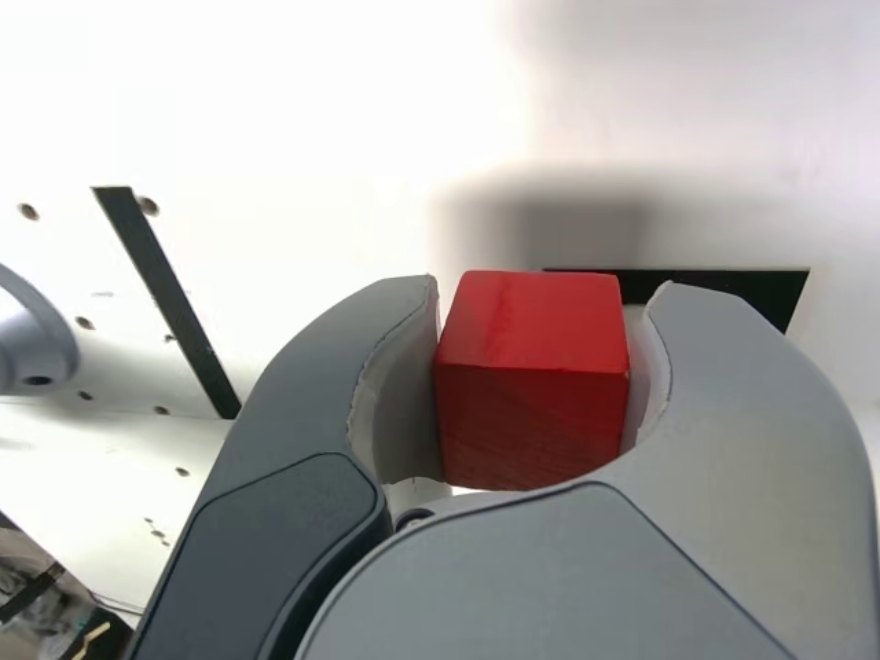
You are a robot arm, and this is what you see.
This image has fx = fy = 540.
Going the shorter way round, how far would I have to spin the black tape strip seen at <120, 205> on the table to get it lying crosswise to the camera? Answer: 83°
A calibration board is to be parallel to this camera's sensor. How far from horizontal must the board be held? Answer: 42°
